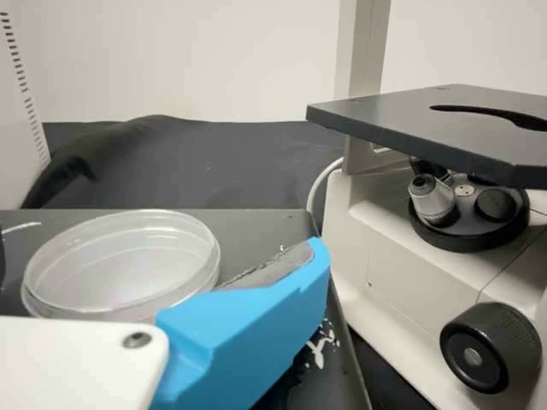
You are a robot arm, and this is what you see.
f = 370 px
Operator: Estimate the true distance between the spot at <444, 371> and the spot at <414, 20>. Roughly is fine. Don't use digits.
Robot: thirty inches
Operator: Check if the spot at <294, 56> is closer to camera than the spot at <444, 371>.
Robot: nope
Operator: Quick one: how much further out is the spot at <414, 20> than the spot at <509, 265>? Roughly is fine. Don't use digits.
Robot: twenty-one inches
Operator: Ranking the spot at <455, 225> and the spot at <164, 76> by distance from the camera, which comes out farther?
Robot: the spot at <164, 76>
